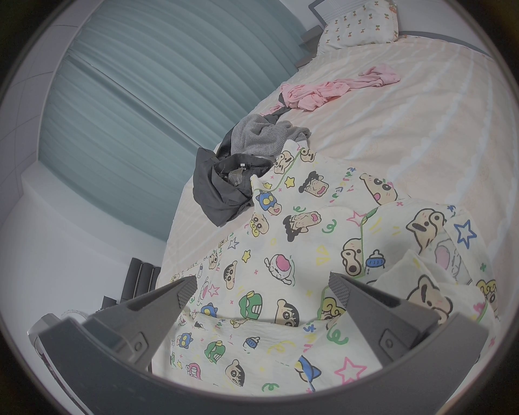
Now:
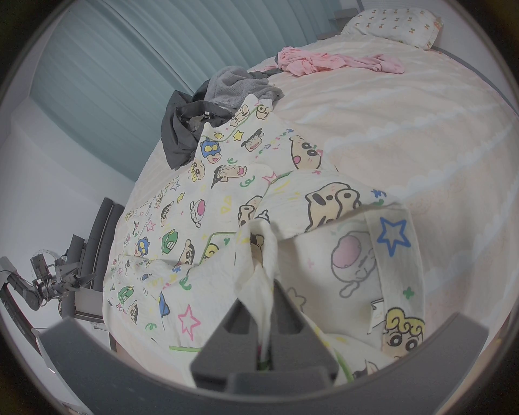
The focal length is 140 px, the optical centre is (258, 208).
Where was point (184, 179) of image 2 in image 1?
[242, 236]
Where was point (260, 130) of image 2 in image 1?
[315, 172]
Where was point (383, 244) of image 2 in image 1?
[462, 242]
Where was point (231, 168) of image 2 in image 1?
[304, 217]
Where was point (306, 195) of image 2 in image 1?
[407, 227]
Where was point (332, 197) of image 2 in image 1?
[428, 222]
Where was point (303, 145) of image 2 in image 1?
[375, 181]
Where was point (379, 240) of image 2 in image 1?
[458, 241]
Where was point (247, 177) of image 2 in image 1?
[326, 222]
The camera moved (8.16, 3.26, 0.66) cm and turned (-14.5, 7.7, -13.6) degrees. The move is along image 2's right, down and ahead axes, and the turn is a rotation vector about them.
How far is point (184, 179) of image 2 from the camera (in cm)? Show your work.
In image 1: (242, 236)
Lens distortion: too large to triangulate
Depth ~ 27.1 cm
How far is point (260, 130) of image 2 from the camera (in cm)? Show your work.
In image 1: (315, 172)
Lens distortion: too large to triangulate
Depth ~ 21.3 cm
